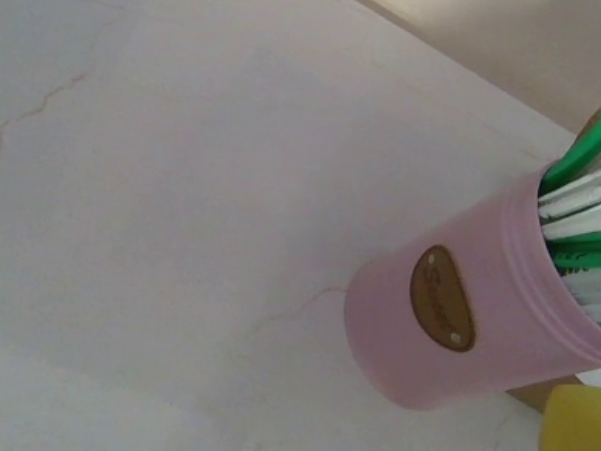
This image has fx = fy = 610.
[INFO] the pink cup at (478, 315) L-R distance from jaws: right 11.0 cm
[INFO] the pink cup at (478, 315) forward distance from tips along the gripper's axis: 18.0 cm
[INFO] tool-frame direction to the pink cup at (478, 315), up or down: down
